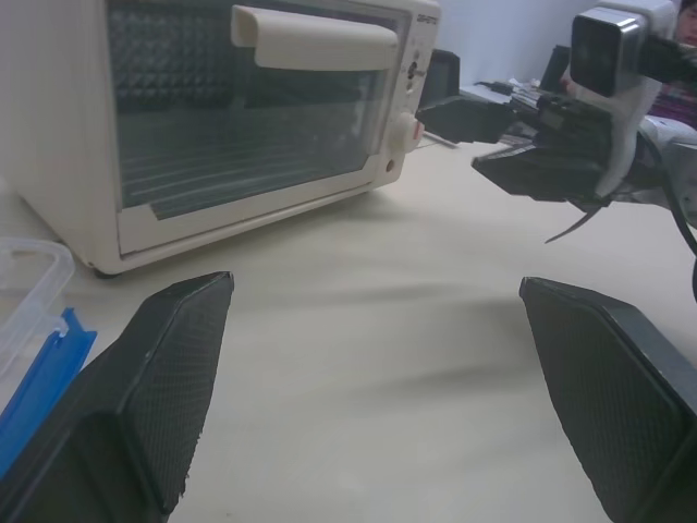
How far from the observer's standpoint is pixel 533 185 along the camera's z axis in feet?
0.911

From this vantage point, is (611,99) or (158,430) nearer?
(158,430)

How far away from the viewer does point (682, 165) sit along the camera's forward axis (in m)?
0.272

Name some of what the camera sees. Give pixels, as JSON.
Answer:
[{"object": "oven", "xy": [251, 121]}]

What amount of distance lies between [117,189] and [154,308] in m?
0.181

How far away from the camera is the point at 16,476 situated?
0.050 meters

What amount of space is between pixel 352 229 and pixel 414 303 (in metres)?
0.103

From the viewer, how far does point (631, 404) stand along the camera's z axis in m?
0.065

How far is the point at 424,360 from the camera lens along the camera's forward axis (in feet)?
0.838

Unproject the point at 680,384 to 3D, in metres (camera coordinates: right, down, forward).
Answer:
(0.047, 0.017, 0.060)

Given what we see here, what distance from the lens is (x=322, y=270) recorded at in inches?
12.54

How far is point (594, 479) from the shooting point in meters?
0.074

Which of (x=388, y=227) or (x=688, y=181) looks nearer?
(x=688, y=181)

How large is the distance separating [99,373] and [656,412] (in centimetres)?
7.9

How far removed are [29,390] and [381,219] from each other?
29.1 centimetres

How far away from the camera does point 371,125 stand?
36.4 cm

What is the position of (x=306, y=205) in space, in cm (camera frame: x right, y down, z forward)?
(-3.4, -4.7, 34.9)

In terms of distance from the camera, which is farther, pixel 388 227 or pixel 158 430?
pixel 388 227
